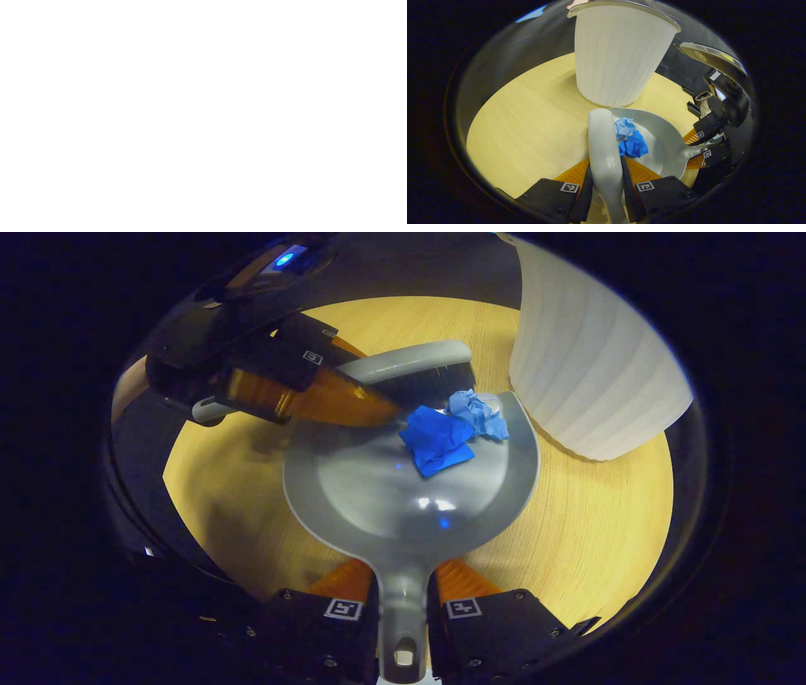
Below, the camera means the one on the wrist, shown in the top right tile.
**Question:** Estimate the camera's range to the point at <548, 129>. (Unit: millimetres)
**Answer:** roughly 214 millimetres

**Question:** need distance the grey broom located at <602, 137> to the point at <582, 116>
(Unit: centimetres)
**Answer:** roughly 14.4 centimetres

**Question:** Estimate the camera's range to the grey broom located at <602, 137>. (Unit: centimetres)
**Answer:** roughly 12.9 centimetres

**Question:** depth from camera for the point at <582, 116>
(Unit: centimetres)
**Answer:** roughly 25.8 centimetres

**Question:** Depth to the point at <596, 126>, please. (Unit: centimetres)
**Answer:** roughly 14.0 centimetres

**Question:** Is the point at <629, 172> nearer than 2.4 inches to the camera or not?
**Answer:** no

